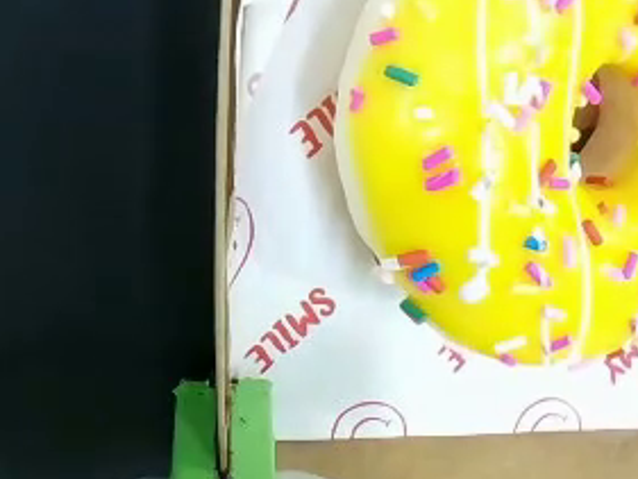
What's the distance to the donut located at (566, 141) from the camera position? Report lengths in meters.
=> Close to 0.137 meters.
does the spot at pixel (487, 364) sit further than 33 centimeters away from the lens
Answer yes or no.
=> no
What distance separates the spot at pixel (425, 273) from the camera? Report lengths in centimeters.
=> It's 13.8 centimeters away.
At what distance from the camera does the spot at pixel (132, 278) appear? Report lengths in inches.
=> 5.9 inches or so.
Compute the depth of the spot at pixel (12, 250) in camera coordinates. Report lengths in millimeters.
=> Maybe 143 millimeters.
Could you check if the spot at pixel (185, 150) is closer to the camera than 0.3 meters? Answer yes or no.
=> yes
